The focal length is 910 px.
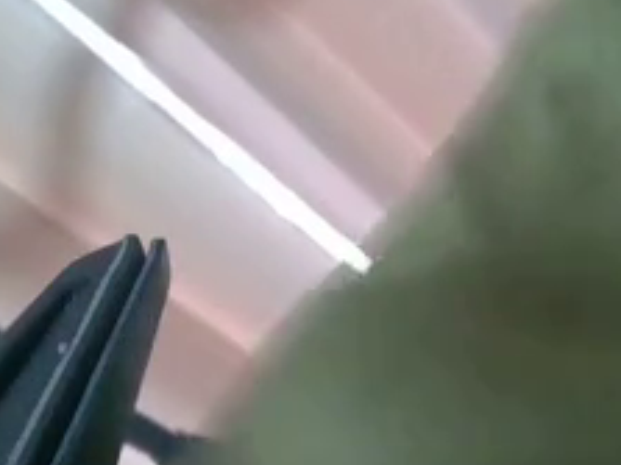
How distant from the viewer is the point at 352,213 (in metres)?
0.701

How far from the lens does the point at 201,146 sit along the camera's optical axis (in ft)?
2.141

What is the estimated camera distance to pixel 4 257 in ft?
2.170

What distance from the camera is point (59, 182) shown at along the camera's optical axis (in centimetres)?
65.8

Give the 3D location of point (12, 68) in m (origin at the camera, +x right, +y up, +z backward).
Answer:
(-0.182, 0.101, -0.598)

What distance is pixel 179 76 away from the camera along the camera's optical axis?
61.9cm

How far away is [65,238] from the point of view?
2.259 feet

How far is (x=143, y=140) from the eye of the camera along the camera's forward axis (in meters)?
0.642

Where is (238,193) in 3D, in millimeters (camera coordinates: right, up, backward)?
(-51, 28, -677)

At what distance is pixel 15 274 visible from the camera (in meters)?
0.664

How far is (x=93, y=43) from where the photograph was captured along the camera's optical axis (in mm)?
601

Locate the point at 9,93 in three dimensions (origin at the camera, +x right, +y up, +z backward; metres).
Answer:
(-0.187, 0.087, -0.609)
